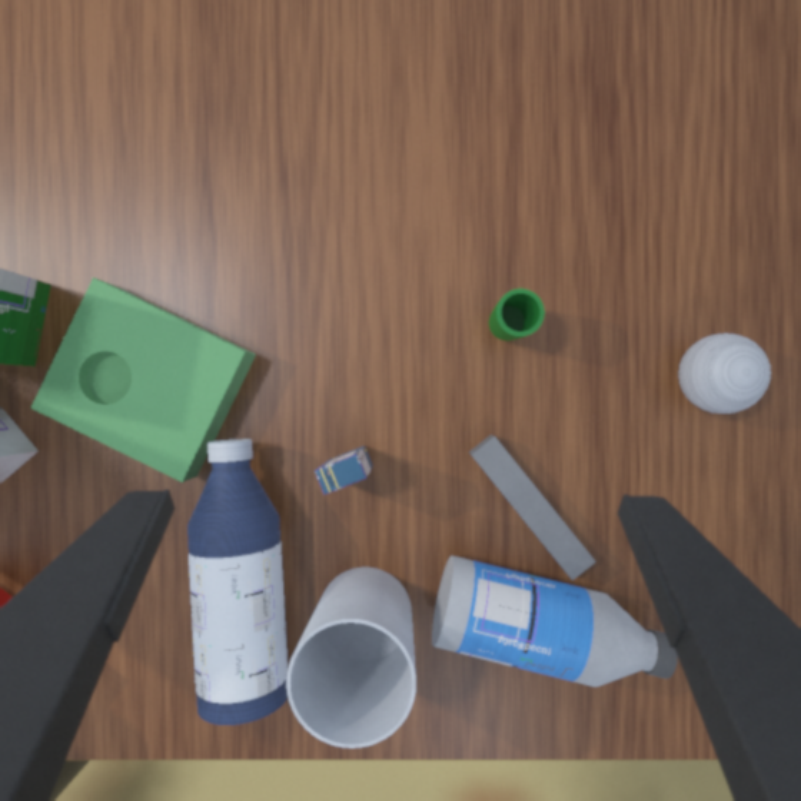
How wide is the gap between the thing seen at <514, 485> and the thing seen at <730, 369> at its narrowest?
about 0.125 m
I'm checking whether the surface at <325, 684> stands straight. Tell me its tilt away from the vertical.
about 1 degree
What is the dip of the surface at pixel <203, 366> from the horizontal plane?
about 0 degrees
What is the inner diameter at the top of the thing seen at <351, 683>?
about 0.072 m
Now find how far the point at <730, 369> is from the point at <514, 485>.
about 0.164 m
